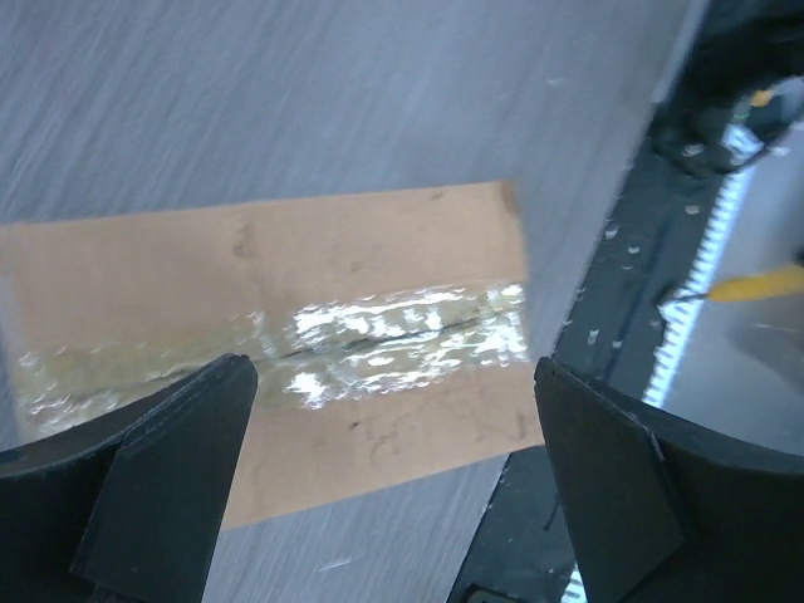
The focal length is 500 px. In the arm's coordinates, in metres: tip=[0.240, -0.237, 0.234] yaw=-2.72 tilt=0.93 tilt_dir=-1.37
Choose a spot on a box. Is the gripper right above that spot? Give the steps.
Box: at (121, 302)
Where the gripper would land: (332, 344)
Error right in the picture ≈ -0.100 m
Error up in the picture ≈ 0.022 m
Picture right, in the arm's axes = (cos(yaw), sin(yaw)) = (cos(-2.72), sin(-2.72)) = (-0.912, -0.409)
Picture up, in the arm's axes = (-sin(yaw), cos(yaw)) = (0.409, -0.912)
Move = error right × picture right + error up × picture up = -0.100 × (-0.912, -0.409) + 0.022 × (0.409, -0.912) = (0.100, 0.021) m
New position = tip + move = (0.240, -0.237) + (0.100, 0.021) = (0.340, -0.216) m
Distance to move = √(0.100² + 0.021²) = 0.102 m
Lined up (within 0.02 m)? 0.102 ≥ 0.02, so no
